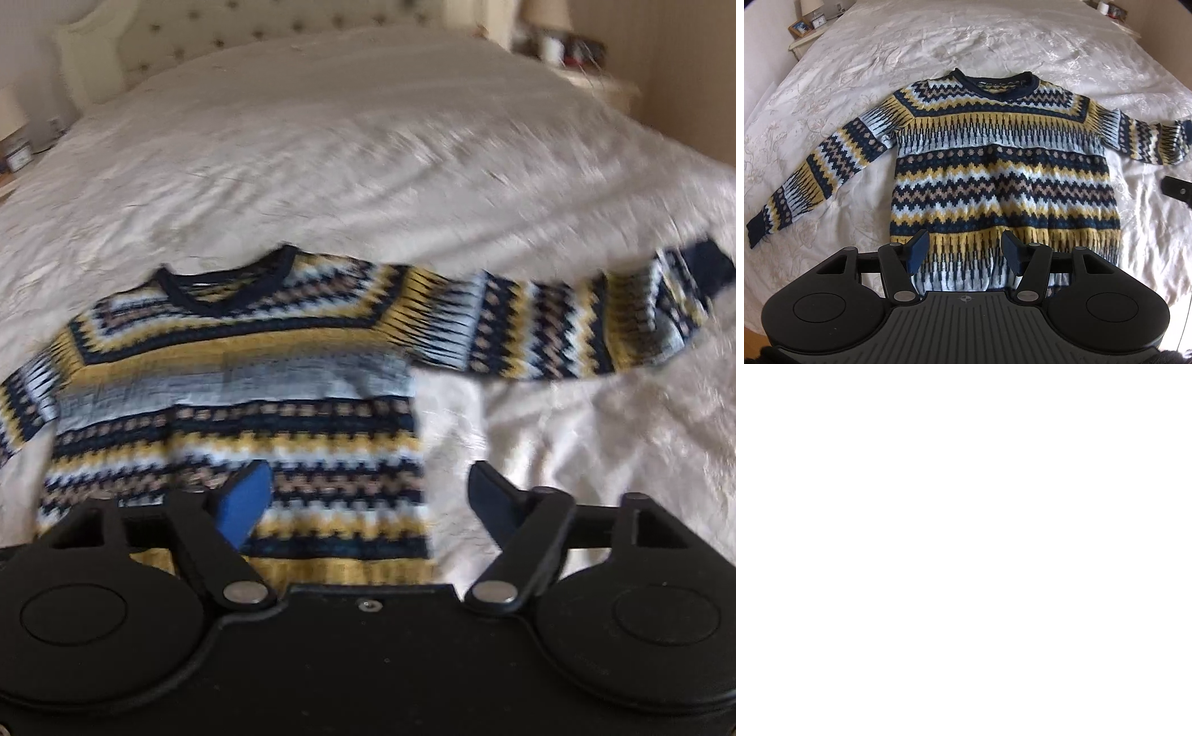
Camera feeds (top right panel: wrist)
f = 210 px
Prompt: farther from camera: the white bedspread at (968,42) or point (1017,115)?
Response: The white bedspread at (968,42) sits farther back.

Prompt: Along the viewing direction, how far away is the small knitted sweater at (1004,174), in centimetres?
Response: It's 31.1 centimetres away.

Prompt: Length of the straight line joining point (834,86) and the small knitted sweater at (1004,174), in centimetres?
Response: Looks like 50.1 centimetres.

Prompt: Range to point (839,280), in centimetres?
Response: Maybe 6.2 centimetres.

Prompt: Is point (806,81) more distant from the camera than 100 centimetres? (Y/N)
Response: N

